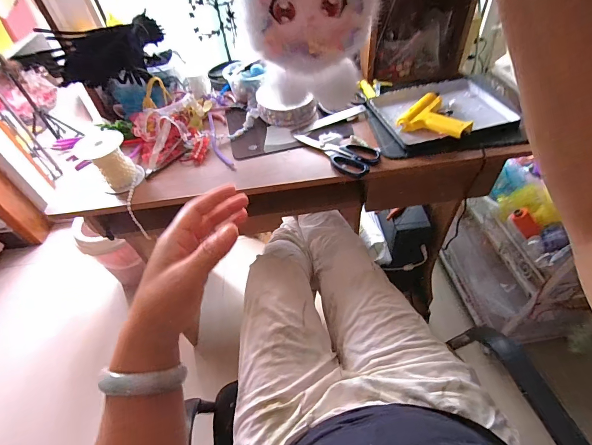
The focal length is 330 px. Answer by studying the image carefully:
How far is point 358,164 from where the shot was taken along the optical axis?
1.926ft

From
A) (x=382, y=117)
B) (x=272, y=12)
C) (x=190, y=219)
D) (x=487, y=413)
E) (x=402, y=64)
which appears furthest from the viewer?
(x=402, y=64)

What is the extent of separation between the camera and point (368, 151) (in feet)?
1.993

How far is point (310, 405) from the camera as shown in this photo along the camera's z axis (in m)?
0.468

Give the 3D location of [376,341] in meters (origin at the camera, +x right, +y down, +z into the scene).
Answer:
(0.130, 0.191, 0.525)

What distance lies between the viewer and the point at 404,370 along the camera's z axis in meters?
0.483

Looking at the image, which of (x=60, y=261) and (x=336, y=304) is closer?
(x=336, y=304)

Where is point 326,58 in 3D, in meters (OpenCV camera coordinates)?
(0.021, -0.114, 0.227)

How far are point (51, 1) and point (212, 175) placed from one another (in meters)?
0.447

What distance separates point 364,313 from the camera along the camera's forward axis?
1.800 ft

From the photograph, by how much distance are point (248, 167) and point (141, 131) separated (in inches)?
9.21

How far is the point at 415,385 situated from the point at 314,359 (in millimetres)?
154

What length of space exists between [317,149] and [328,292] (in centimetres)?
27.4

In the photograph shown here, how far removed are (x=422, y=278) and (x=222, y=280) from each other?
2.453 feet

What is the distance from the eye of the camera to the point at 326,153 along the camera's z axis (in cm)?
61.6

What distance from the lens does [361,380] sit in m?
0.493

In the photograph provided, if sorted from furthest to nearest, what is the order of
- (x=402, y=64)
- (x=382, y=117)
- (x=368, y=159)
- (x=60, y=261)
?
(x=60, y=261), (x=402, y=64), (x=382, y=117), (x=368, y=159)

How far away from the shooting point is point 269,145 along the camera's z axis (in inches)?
25.30

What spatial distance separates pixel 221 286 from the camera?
1301 millimetres

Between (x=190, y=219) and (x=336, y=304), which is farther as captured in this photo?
(x=336, y=304)

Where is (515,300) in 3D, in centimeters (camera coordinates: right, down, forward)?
(59.3, 21.1, 88.3)

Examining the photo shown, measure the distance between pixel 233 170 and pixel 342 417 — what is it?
440 mm

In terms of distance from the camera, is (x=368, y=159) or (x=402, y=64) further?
(x=402, y=64)
